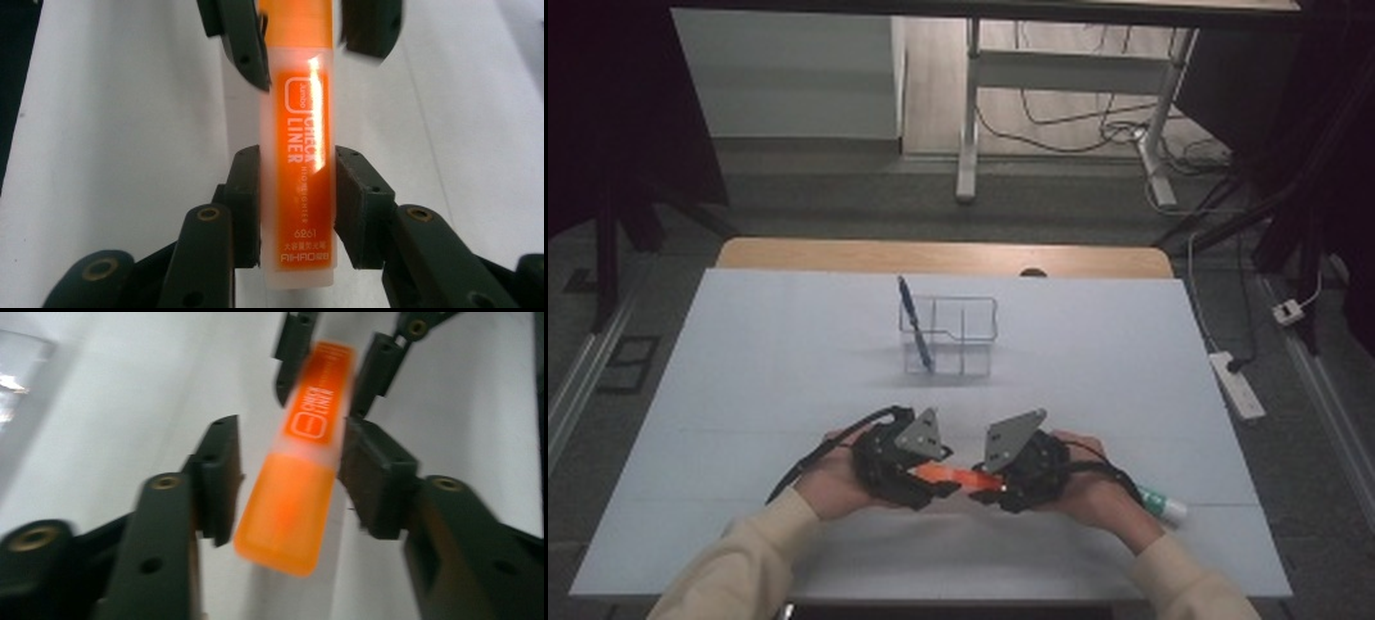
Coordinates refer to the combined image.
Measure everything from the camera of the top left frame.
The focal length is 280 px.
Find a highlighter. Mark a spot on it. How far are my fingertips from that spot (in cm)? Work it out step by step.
Where the fingertips would meet: pixel (293, 169), depth: about 11.2 cm
Highlighter: pixel (299, 159), depth: about 8.1 cm
Forward = object depth - fingertip depth = 8.1 - 11.2 = -3.1 cm
Right of the fingertips: about -0.1 cm
Down from the fingertips: about -0.5 cm
Total distance = sqrt(forward^2 + right^2 + down^2) = sqrt((-3.1)^2 + (-0.1)^2 + (-0.5)^2) = 3.1 cm
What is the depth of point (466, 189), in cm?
13.9
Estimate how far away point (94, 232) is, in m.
0.12
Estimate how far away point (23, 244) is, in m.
0.11
